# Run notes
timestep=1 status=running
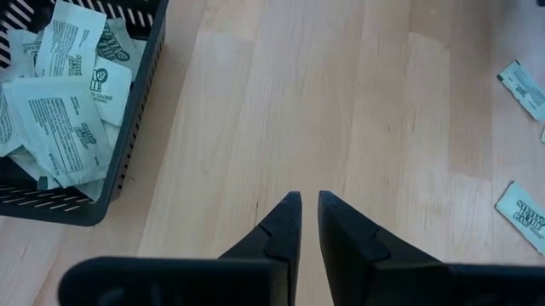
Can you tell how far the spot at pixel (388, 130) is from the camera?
It's roughly 24 cm from the lens.
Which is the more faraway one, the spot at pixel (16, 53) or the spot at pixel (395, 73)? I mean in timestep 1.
My answer is the spot at pixel (395, 73).
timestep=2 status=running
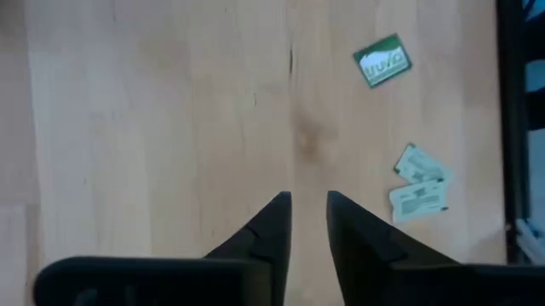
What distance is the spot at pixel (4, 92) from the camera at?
That's 24 cm.
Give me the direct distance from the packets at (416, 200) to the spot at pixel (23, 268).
Estimated: 38 cm.
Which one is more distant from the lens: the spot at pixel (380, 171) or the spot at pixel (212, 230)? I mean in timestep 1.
The spot at pixel (380, 171) is the more distant one.
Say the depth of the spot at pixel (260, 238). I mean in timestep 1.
7 cm from the camera.
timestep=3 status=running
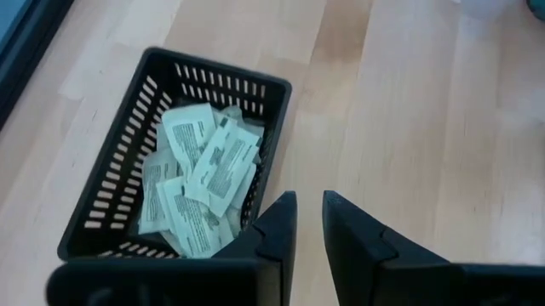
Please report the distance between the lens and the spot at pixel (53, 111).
Approximately 24 cm.
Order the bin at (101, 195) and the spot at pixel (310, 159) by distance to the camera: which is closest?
The closer one is the bin at (101, 195).
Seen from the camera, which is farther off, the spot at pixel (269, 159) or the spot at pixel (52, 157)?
The farther one is the spot at pixel (52, 157).
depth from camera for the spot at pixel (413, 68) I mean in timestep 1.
26 cm from the camera.
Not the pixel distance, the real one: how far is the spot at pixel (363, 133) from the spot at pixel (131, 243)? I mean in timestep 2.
Straight line: 25 cm.
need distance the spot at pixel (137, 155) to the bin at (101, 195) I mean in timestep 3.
Estimated: 4 cm.
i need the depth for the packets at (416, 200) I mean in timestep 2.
I'd say 29 cm.
